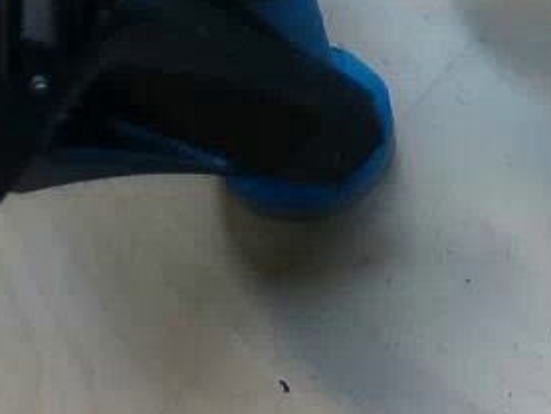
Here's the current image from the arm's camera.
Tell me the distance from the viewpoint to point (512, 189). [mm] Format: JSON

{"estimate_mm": 314}

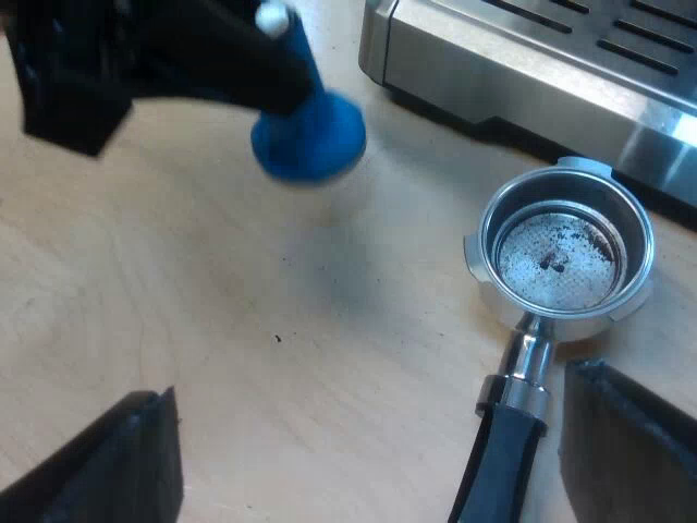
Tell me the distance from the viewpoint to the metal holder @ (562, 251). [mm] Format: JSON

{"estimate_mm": 254}

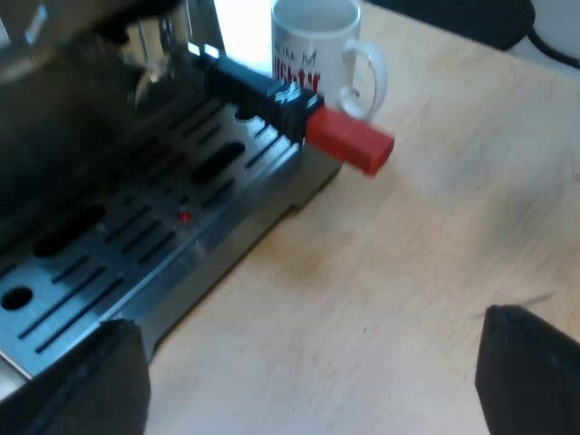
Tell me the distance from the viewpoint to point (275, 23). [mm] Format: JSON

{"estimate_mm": 483}

